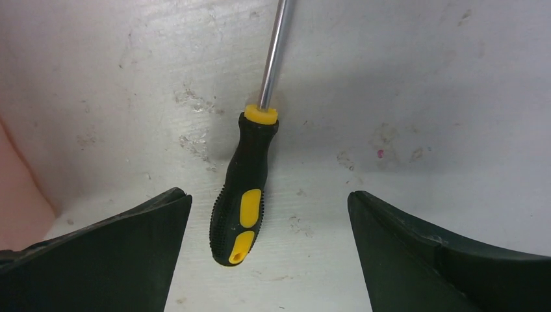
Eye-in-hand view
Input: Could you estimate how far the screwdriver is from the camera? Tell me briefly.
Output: 15.5cm.
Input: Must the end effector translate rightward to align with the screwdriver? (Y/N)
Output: N
